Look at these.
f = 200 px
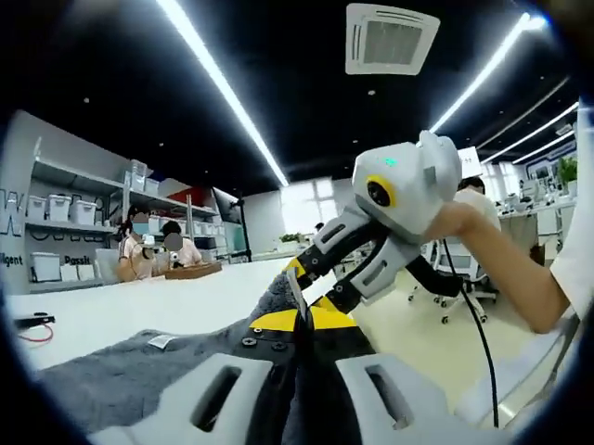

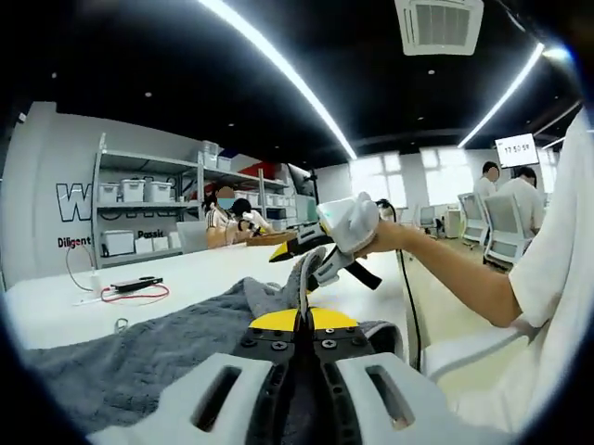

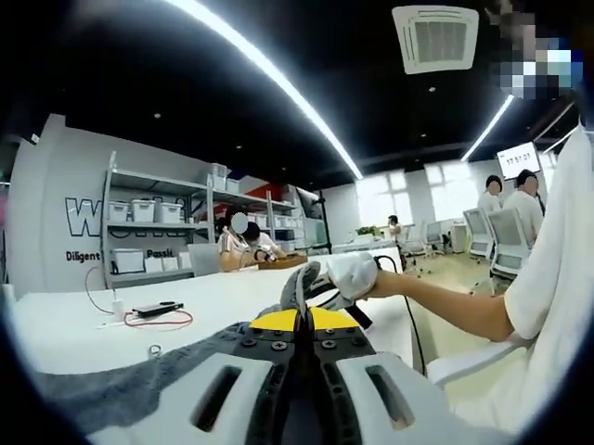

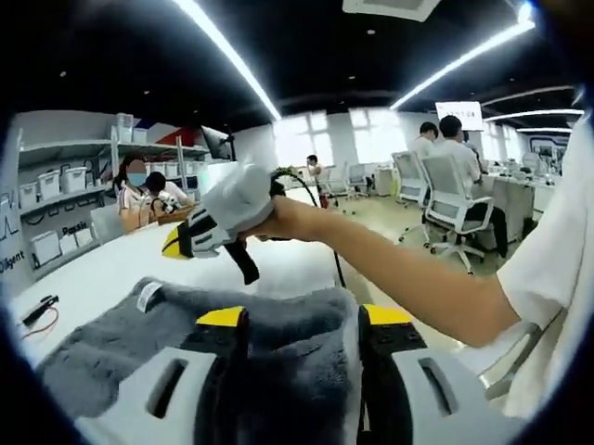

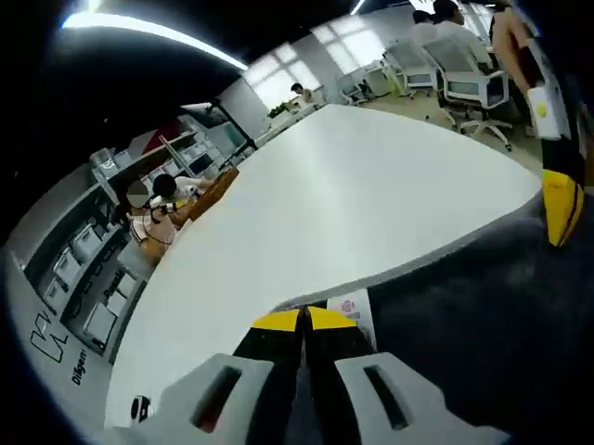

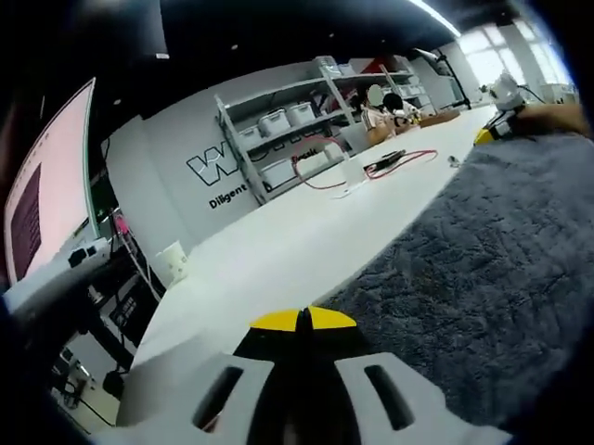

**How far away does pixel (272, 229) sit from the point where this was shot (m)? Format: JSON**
{"result_m": 0.41}

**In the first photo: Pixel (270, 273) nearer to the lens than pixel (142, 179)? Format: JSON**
{"result": true}

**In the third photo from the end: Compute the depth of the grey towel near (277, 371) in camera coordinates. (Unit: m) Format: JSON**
{"result_m": 0.10}

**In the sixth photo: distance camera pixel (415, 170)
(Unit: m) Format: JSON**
{"result_m": 0.32}

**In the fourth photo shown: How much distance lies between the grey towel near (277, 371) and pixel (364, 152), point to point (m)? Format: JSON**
{"result_m": 5.02}

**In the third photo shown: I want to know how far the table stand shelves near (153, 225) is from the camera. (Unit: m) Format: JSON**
{"result_m": 1.74}

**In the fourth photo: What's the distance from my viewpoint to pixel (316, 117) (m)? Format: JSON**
{"result_m": 4.37}

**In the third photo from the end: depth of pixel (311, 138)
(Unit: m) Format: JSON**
{"result_m": 4.49}

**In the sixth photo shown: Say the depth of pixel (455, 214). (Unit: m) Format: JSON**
{"result_m": 0.14}

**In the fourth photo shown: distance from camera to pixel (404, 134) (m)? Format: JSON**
{"result_m": 4.29}

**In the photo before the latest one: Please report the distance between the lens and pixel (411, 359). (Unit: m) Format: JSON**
{"result_m": 0.09}

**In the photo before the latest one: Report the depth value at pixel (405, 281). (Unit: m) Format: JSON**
{"result_m": 0.13}

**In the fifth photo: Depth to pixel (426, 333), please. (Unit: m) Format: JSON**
{"result_m": 0.09}

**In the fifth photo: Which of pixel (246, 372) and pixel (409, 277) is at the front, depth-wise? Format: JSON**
{"result": "pixel (246, 372)"}

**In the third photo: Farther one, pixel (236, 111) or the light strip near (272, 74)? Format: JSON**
{"result": "pixel (236, 111)"}

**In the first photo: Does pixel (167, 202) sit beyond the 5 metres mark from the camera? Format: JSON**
{"result": false}

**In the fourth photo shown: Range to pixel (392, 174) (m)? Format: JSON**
{"result_m": 4.19}

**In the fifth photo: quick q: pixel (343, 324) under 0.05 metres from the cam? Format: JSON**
{"result": false}

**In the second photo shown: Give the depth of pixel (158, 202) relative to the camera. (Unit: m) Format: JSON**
{"result_m": 1.83}

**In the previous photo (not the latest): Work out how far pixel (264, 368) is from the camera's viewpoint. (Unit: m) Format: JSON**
{"result_m": 0.05}

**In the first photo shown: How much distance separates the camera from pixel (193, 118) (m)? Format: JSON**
{"result_m": 2.16}

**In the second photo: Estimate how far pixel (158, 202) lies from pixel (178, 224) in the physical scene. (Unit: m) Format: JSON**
{"result_m": 0.70}

